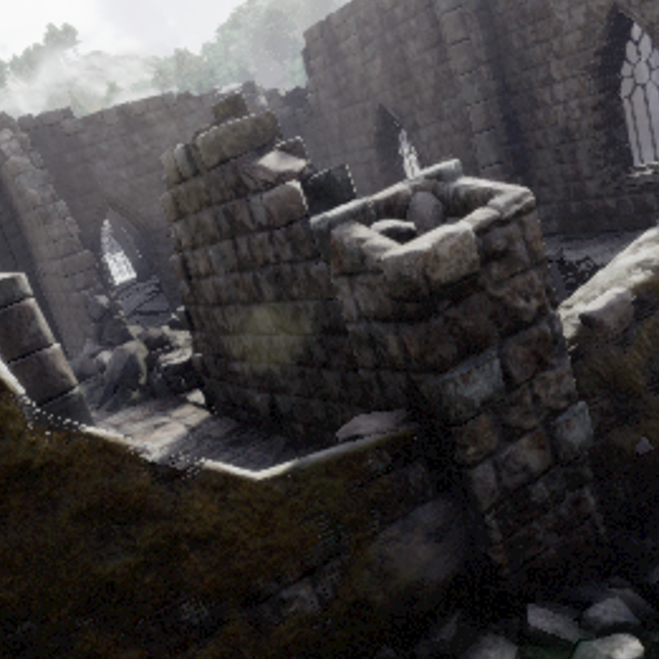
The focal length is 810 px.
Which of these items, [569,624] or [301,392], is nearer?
[569,624]

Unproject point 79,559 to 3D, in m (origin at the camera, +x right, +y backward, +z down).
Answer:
(-1.74, -5.49, 1.62)

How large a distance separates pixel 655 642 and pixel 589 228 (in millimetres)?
13218

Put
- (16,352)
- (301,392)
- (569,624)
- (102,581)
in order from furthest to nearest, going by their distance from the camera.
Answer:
(301,392), (16,352), (569,624), (102,581)

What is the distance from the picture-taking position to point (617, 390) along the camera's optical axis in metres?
7.92

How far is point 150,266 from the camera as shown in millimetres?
35561

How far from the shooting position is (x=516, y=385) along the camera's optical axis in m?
6.82

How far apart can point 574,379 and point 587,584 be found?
6.34ft

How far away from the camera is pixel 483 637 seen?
6.53 metres

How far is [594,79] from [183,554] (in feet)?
46.7

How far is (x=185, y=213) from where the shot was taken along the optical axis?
10928 mm

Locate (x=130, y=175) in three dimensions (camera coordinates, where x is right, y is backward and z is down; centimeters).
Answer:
(-606, -2535, -453)

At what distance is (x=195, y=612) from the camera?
5923mm

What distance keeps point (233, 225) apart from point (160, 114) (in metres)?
17.4

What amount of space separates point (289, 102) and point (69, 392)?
67.9ft

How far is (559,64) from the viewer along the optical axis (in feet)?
57.0

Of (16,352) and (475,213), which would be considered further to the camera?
(16,352)

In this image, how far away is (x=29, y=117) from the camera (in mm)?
23998

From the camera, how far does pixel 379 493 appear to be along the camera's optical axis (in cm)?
656

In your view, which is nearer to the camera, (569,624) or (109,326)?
(569,624)

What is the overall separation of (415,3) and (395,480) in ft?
54.2

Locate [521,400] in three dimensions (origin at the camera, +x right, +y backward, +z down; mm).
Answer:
(1639, -6859, 630)

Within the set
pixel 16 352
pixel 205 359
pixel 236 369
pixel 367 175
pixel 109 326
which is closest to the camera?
pixel 16 352
